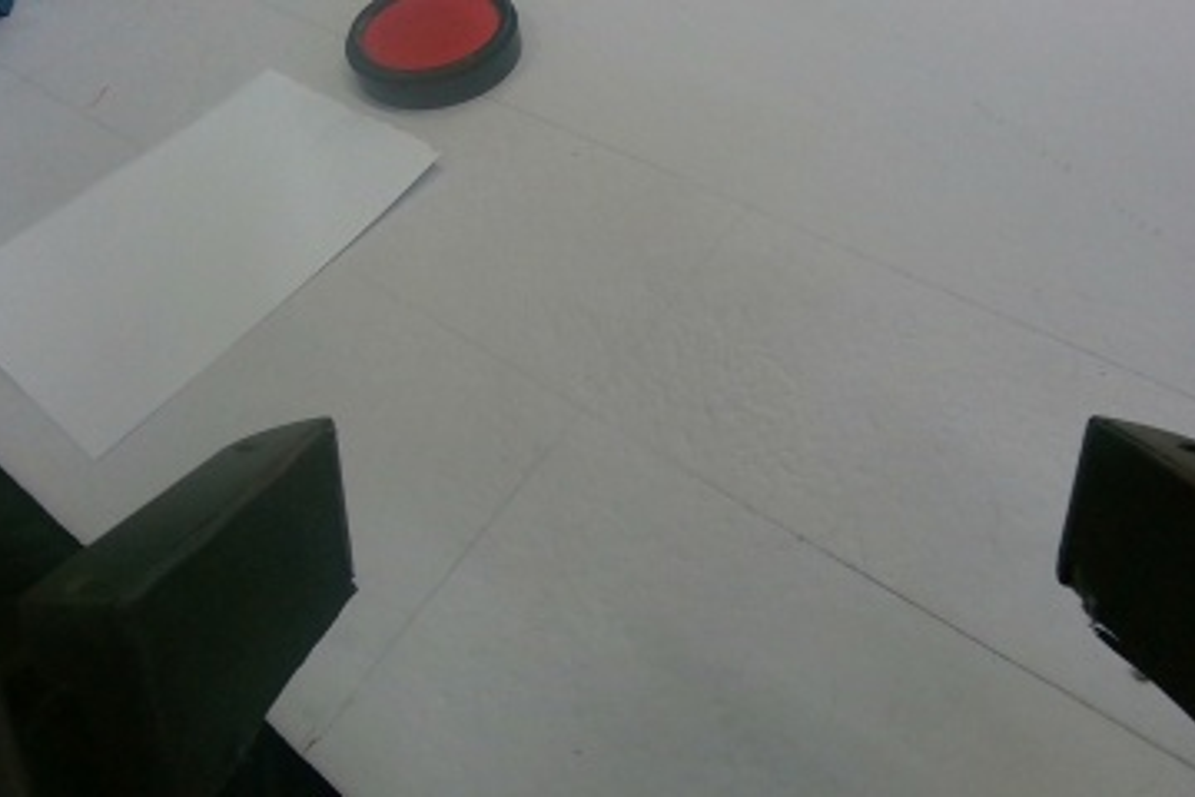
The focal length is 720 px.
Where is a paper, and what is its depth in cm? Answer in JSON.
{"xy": [184, 250], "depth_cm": 24.8}
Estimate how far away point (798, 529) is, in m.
0.182
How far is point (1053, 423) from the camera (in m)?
0.191
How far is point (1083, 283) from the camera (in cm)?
21.4
